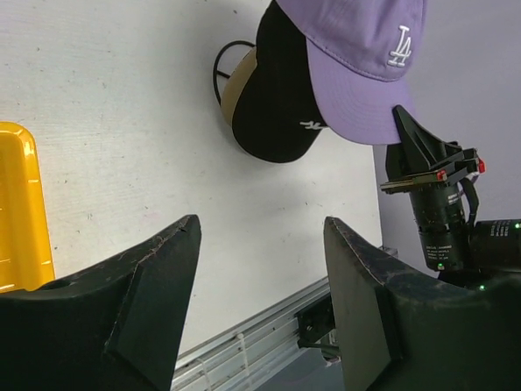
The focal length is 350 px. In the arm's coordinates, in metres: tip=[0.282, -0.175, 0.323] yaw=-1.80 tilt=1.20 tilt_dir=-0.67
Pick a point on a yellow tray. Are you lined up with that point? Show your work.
Yellow tray: at (26, 259)
Where the gripper would land if lowered straight down: (57, 225)
Offset right in the picture ≈ -0.032 m
Offset up in the picture ≈ -0.030 m
Picture right, in the arm's axes = (cos(yaw), sin(yaw)) = (cos(-1.80), sin(-1.80)) = (-0.227, -0.974)
Picture up, in the arm's axes = (-sin(yaw), cos(yaw)) = (0.974, -0.227)
Move = offset right · picture right + offset up · picture up = -0.032 · (-0.227, -0.974) + (-0.030) · (0.974, -0.227) = (-0.022, 0.038) m
Target = tip + move = (0.282, -0.175) + (-0.022, 0.038) = (0.260, -0.137) m
Distance to move = √((-0.022)² + 0.038²) = 0.044 m
Lined up (within 0.02 m)? 0.044 ≥ 0.02, so no
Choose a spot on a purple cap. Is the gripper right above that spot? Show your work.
Purple cap: at (361, 20)
Where the gripper would land if lowered straight down: (57, 225)
Offset right in the picture ≈ 0.187 m
Offset up in the picture ≈ 0.203 m
Picture right, in the arm's axes = (cos(yaw), sin(yaw)) = (cos(-1.80), sin(-1.80)) = (-0.227, -0.974)
Picture up, in the arm's axes = (-sin(yaw), cos(yaw)) = (0.974, -0.227)
Move = offset right · picture right + offset up · picture up = 0.187 · (-0.227, -0.974) + 0.203 · (0.974, -0.227) = (0.155, -0.228) m
Target = tip + move = (0.282, -0.175) + (0.155, -0.228) = (0.437, -0.403) m
Distance to move = √(0.155² + (-0.228)²) = 0.276 m
Lined up (within 0.02 m)? 0.276 ≥ 0.02, so no
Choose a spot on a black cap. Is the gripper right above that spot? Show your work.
Black cap: at (277, 123)
Where the gripper would land if lowered straight down: (57, 225)
Offset right in the picture ≈ 0.220 m
Offset up in the picture ≈ 0.136 m
Picture right, in the arm's axes = (cos(yaw), sin(yaw)) = (cos(-1.80), sin(-1.80)) = (-0.227, -0.974)
Picture up, in the arm's axes = (-sin(yaw), cos(yaw)) = (0.974, -0.227)
Move = offset right · picture right + offset up · picture up = 0.220 · (-0.227, -0.974) + 0.136 · (0.974, -0.227) = (0.083, -0.245) m
Target = tip + move = (0.282, -0.175) + (0.083, -0.245) = (0.365, -0.420) m
Distance to move = √(0.083² + (-0.245)²) = 0.259 m
Lined up (within 0.02 m)? 0.259 ≥ 0.02, so no
